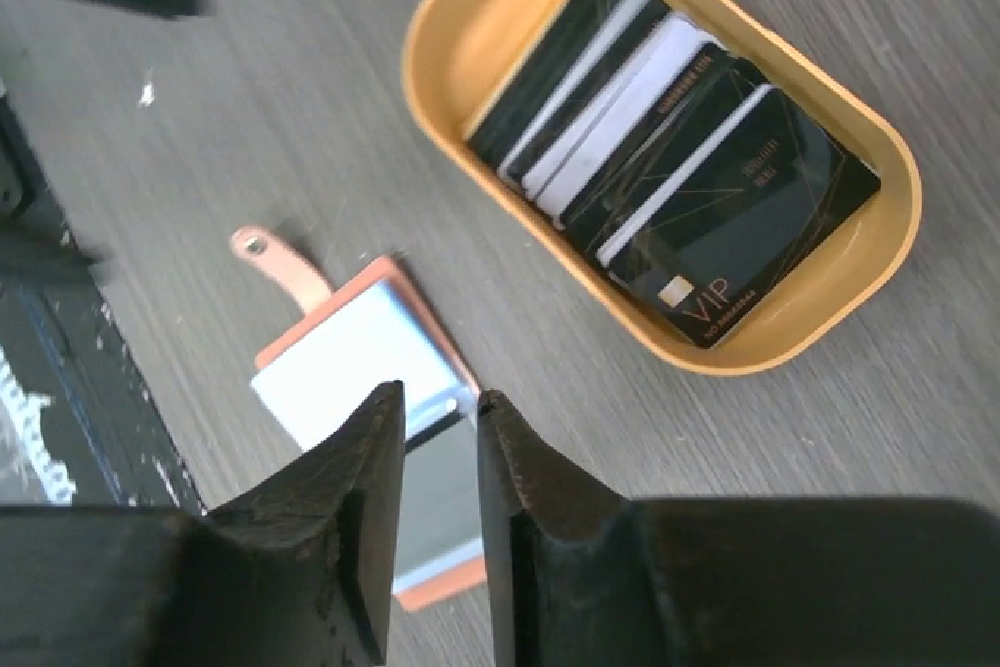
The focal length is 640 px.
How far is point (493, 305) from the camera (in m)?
0.295
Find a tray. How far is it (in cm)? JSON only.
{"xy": [491, 0], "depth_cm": 26.9}
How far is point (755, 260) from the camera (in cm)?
23.5
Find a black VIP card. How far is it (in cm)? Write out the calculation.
Location: (780, 183)
Endpoints: (690, 174), (791, 270)
Size in pixels = √((791 - 690)² + (270 - 174)²) = 139 px
Physical size ≈ 5.2 cm
Distance = focal length · physical size / size in pixels = 640 · 5.2 / 139 = 23.9 cm
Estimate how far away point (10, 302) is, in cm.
42.2
